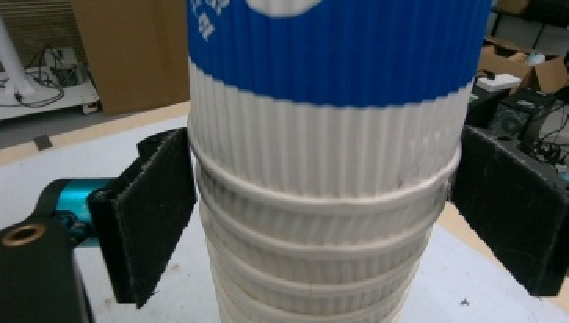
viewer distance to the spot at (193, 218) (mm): 429
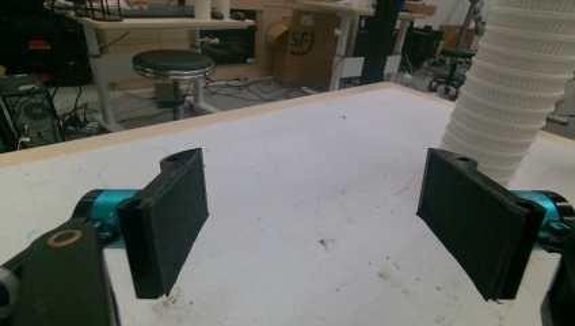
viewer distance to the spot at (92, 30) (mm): 1398
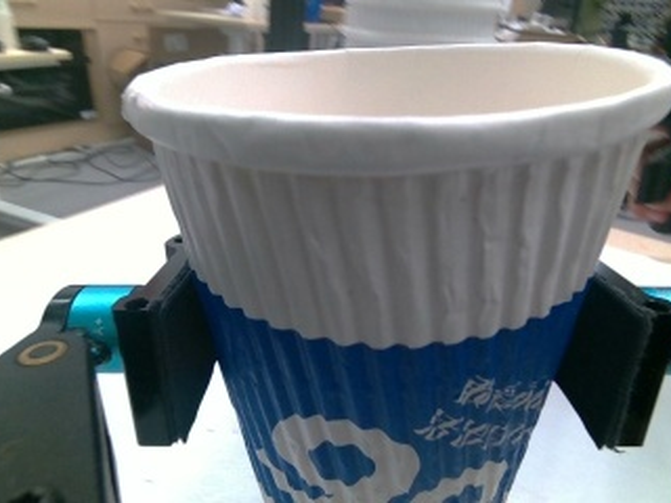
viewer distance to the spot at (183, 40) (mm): 2383
